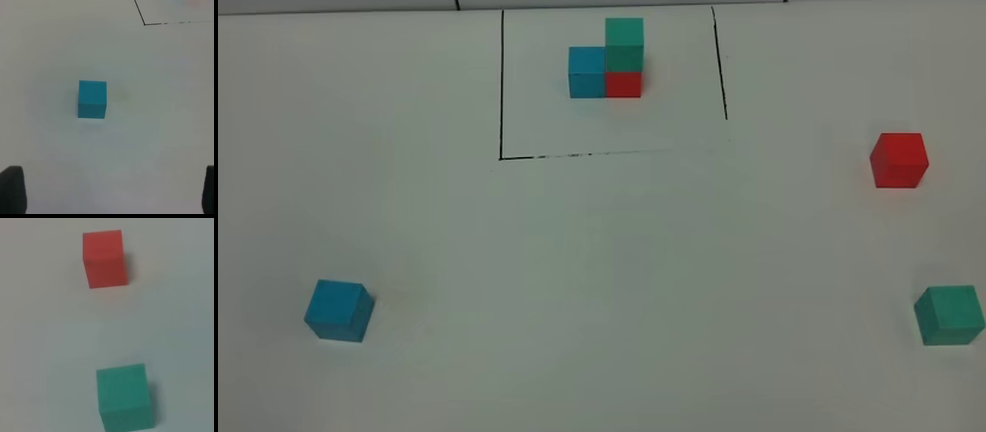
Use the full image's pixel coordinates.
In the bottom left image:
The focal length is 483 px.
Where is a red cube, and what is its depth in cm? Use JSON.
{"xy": [104, 257], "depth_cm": 47.8}
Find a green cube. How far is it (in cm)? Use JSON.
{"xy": [124, 398], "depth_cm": 38.0}
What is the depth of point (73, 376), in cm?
44.3
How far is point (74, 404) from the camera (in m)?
0.425
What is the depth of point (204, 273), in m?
0.530
